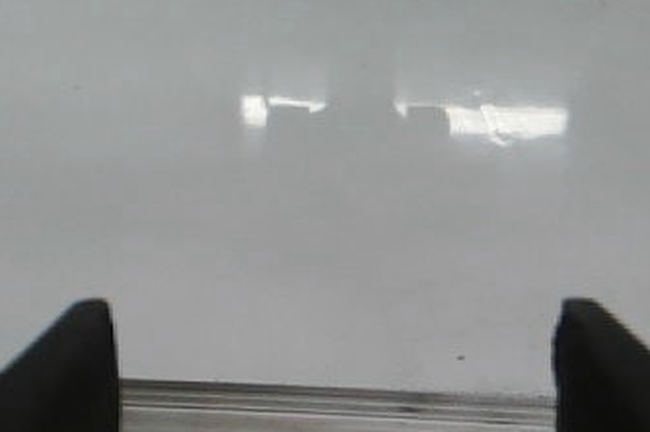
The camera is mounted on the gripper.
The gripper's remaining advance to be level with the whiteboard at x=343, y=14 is 7.3 in.
